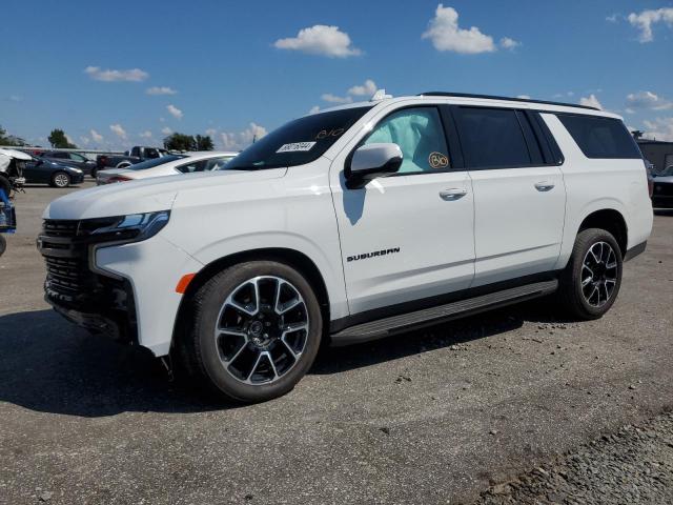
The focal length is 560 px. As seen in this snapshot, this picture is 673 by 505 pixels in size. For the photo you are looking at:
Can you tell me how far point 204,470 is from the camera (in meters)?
2.51

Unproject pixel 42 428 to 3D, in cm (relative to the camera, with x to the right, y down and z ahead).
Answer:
(-153, 92, 291)

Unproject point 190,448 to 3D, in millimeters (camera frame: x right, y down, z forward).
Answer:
(-708, 953, 2713)

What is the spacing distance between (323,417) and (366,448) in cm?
42

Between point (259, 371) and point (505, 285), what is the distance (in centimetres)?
215

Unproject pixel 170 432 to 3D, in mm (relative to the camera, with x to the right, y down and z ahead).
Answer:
(-852, 927, 2871)

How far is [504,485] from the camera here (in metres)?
2.41

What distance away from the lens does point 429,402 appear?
327 centimetres

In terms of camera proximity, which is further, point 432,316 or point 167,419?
point 432,316

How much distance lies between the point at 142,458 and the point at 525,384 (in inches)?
90.9

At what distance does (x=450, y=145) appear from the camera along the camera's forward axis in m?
4.05

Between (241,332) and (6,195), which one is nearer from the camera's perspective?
(241,332)

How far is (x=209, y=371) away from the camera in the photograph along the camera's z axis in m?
3.02

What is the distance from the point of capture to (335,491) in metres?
2.35

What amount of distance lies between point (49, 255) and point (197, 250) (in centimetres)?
102

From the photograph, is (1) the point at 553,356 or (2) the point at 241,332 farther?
(1) the point at 553,356

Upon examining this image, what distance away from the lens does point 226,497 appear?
2314 mm

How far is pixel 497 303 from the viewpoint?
4227 mm

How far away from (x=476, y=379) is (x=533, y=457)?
1.00 metres

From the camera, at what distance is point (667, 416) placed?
3111 millimetres

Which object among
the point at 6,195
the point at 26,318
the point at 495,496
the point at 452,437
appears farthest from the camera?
the point at 6,195

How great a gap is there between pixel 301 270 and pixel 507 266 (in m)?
1.78

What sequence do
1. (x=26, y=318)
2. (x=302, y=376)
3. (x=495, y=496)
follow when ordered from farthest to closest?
(x=26, y=318)
(x=302, y=376)
(x=495, y=496)
